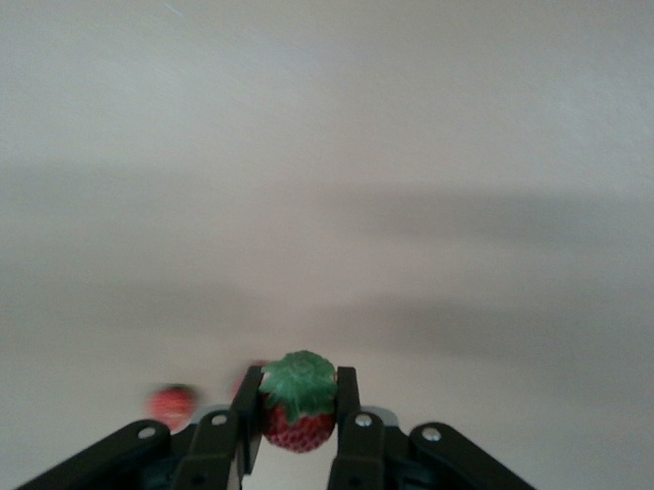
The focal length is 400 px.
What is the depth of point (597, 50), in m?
0.225
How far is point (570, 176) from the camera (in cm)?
24.5
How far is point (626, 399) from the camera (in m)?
0.282
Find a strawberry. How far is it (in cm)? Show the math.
Position in the image: (298, 385)
Endpoints: (295, 352), (303, 452)
Size in pixels = √((303 − 295)² + (452 − 352)²) = 100 px
Real size ≈ 3.3 cm
Depth = focal length × real size ÷ size in pixels = 400 × 3.3 ÷ 100 = 13.2 cm
